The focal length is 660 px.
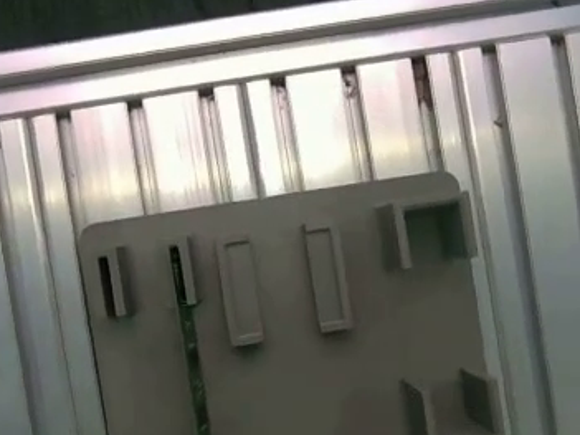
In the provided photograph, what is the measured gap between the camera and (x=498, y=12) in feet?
1.239

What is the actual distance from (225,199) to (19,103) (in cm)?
12.4

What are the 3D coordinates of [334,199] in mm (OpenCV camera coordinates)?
(24, -9, 354)

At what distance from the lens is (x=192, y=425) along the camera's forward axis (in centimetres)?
34.1

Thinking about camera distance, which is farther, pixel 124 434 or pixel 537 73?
pixel 537 73

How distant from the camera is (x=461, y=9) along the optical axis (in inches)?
14.67

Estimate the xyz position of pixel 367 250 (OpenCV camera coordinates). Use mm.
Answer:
(41, 18, 353)

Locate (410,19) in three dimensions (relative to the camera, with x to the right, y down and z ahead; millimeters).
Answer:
(67, -110, 372)

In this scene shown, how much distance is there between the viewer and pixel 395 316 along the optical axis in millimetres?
352

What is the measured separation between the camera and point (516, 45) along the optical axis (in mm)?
373

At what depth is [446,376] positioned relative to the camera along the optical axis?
352 millimetres

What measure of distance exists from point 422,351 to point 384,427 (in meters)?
0.046

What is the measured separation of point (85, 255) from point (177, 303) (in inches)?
2.10

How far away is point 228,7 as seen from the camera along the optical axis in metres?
1.211

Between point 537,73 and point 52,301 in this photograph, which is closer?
point 52,301

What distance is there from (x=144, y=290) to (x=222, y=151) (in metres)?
0.087

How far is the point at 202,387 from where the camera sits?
1.121ft

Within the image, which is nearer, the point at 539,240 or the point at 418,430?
the point at 418,430

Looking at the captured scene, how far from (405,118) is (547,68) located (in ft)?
0.279

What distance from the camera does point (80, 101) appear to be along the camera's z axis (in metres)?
0.356

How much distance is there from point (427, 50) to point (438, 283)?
12.9cm
